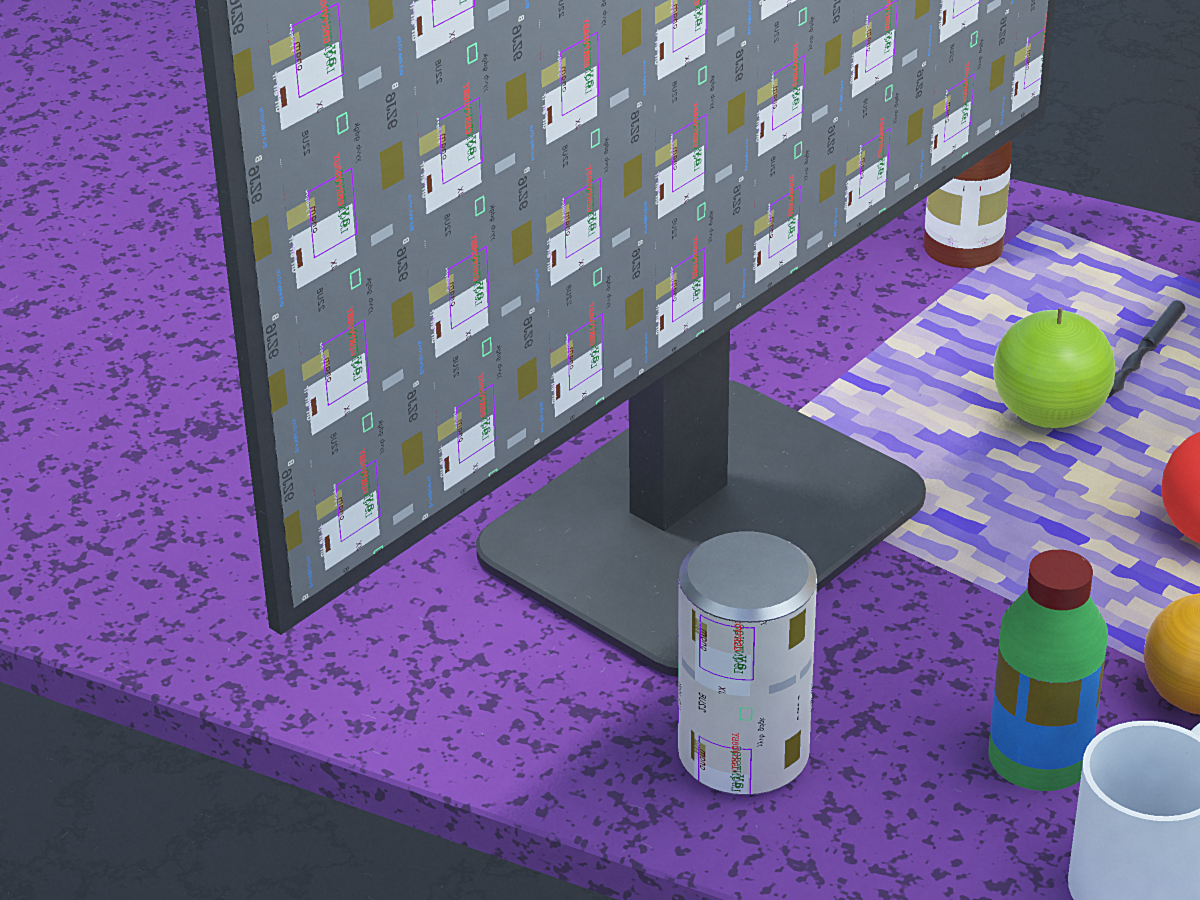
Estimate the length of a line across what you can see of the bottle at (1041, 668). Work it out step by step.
Physical size: about 5.1 cm
Edges: (997, 663), (1102, 676)
Apparent size = sqrt((1102 - 997)^2 + (676 - 663)^2) = 106 px
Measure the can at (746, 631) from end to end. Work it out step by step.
Physical size: about 13.3 cm
Edges: (745, 795), (748, 531)
Apparent size = sqrt((748 - 745)^2 + (795 - 531)^2) = 264 px
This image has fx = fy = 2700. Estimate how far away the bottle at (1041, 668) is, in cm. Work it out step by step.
Depth = focal length * physical size / apparent size = 2700 * 5.1 / 106 = 129.9 cm
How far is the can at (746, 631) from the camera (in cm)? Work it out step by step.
Depth = focal length * physical size / apparent size = 2700 * 13.3 / 264 = 136.0 cm
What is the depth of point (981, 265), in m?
1.715
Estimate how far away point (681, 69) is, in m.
1.311
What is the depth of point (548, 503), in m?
1.514
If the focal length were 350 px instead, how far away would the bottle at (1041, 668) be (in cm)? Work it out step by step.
Depth = focal length * physical size / apparent size = 350 * 5.1 / 106 = 16.8 cm
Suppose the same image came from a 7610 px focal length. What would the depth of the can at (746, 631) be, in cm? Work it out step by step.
Depth = focal length * physical size / apparent size = 7610 * 13.3 / 264 = 383.4 cm
